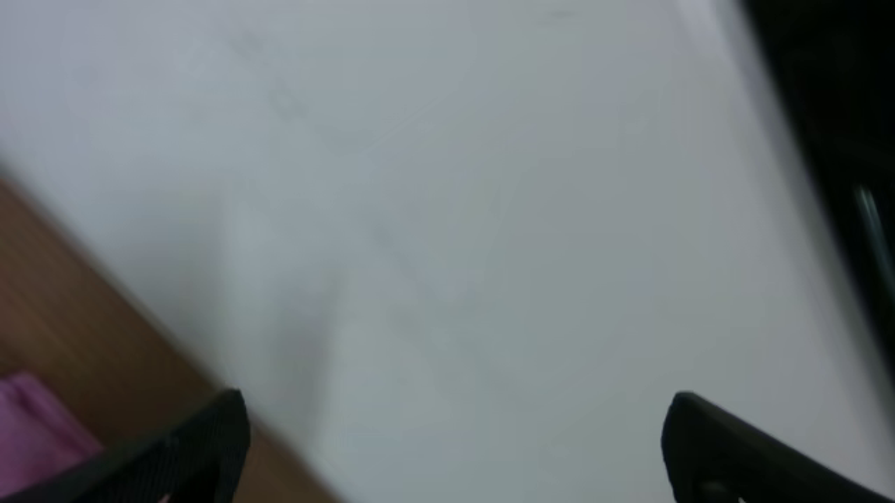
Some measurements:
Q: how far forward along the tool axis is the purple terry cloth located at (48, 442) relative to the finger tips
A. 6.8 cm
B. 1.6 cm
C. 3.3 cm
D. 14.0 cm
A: A
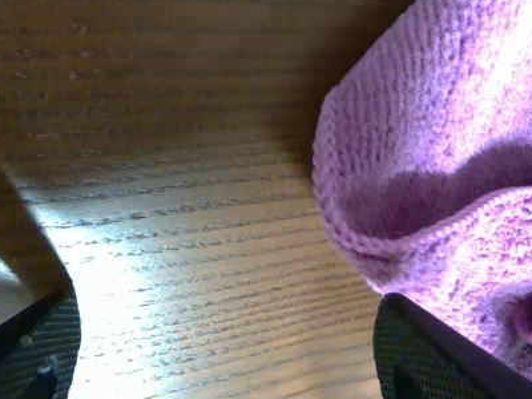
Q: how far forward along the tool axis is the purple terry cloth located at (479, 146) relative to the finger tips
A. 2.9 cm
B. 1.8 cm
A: A
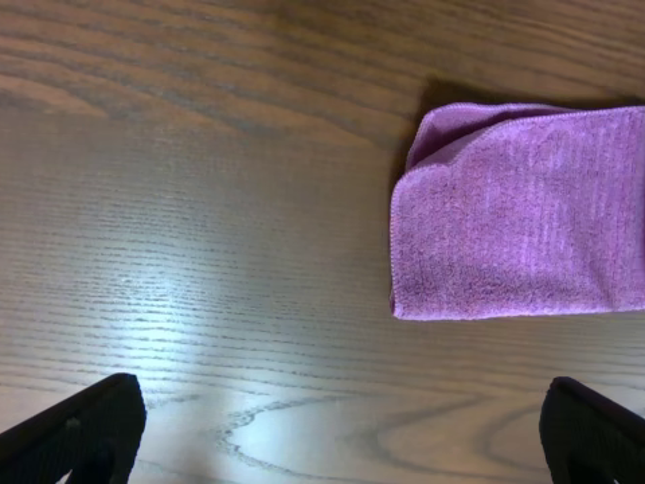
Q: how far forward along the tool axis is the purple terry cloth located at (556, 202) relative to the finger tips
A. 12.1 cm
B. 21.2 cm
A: B
